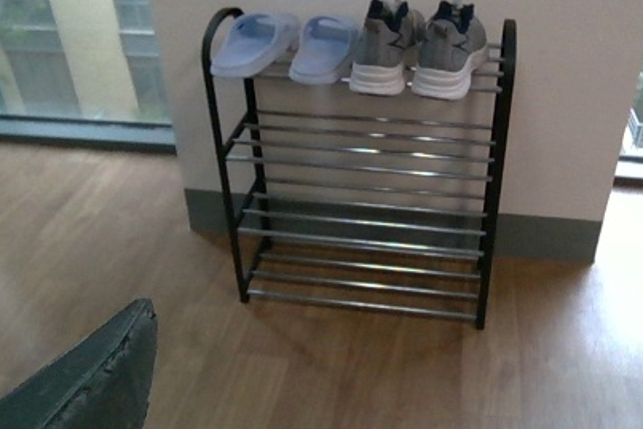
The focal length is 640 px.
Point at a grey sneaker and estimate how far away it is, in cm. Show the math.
Pixel: (394, 27)
Endpoints: (368, 92), (403, 2)
Apparent size = √((403 - 368)² + (92 - 2)²) = 97 px
True size ≈ 15.4 cm
Depth = focal length · true size / apparent size = 640 · 15.4 / 97 = 101.6 cm
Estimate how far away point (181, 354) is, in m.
1.177
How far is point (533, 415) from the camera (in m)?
1.056
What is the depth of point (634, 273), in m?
1.364
